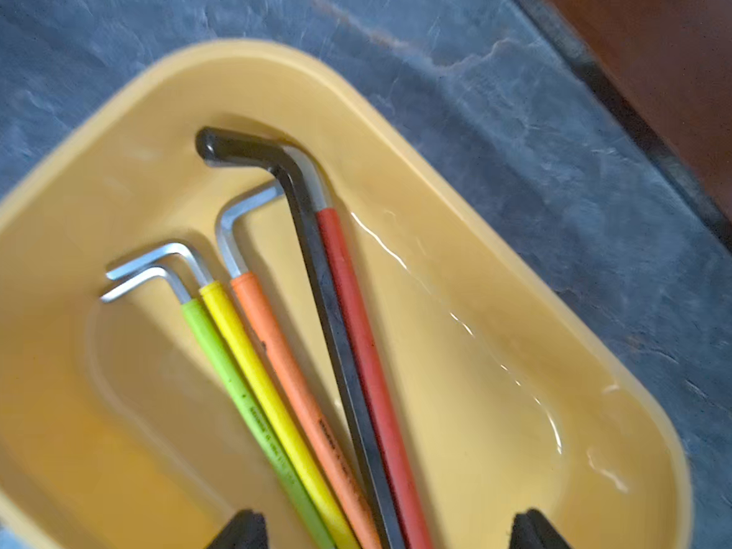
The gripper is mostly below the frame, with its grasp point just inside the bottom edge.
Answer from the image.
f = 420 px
How far must I push the gripper forward so the fingertips line up with the shallow yellow plastic storage box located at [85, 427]? Tell me briefly.

The shallow yellow plastic storage box is 2.4 inches ahead.

How far would my fingertips travel in a straight line to get to the hex key located at [226, 148]? Tell me briefly.

The hex key located at [226, 148] is 5.4 inches away.

How far is the shallow yellow plastic storage box laterally from where the fingertips are? Tell me briefly.

Should be 4.6 inches to the left.

